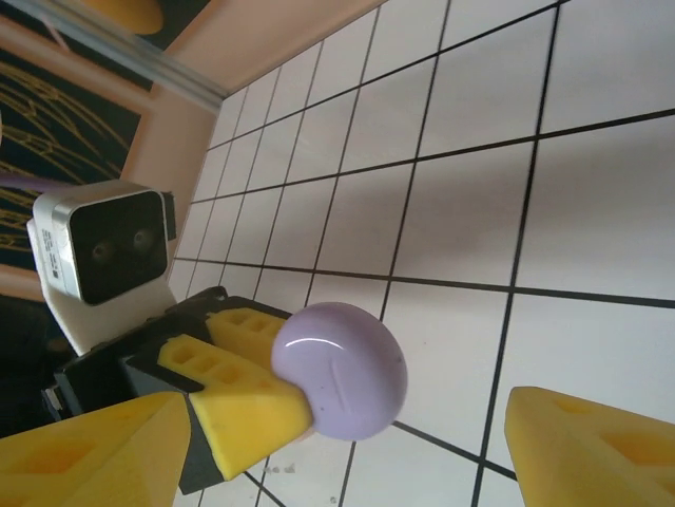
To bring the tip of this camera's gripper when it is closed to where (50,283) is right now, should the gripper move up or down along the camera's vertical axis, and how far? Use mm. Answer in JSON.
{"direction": "up", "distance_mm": 24}

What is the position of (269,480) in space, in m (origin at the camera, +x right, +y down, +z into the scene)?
(-0.060, 0.196, 0.365)

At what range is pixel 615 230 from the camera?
0.711ft

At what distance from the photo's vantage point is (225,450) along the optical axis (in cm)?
14.0

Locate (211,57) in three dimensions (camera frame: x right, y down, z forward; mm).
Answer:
(-213, -338, 700)

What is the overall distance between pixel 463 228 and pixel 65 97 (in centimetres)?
69.0

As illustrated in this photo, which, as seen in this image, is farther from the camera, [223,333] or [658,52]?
[658,52]

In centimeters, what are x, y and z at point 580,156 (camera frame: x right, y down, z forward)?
(14.2, -5.9, 24.1)

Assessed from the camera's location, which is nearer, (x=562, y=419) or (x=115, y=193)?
(x=562, y=419)

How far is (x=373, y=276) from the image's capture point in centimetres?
34.1

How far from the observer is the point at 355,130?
418 mm

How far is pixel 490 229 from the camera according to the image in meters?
0.273

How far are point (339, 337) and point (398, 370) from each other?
21 mm

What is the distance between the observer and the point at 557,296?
0.229 metres

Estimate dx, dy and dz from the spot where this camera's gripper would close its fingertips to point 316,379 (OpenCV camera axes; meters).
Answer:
(-0.009, 0.005, 0.043)

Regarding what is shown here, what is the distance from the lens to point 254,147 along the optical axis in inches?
23.30

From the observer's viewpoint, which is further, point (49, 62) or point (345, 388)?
point (49, 62)

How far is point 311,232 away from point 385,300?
13.3 cm

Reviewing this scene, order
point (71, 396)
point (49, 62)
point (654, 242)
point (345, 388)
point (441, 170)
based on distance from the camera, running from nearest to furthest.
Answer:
1. point (345, 388)
2. point (71, 396)
3. point (654, 242)
4. point (441, 170)
5. point (49, 62)

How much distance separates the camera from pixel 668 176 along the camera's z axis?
0.676 ft

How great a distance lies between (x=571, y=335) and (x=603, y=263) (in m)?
0.041

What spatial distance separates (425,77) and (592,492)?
35.8cm

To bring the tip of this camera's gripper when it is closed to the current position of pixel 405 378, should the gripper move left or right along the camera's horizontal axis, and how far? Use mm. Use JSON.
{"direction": "right", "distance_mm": 20}

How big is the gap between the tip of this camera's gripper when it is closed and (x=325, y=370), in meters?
0.041

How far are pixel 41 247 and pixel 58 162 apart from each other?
62.6cm

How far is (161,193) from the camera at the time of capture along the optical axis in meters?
0.178

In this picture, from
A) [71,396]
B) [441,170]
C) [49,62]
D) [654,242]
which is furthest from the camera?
[49,62]
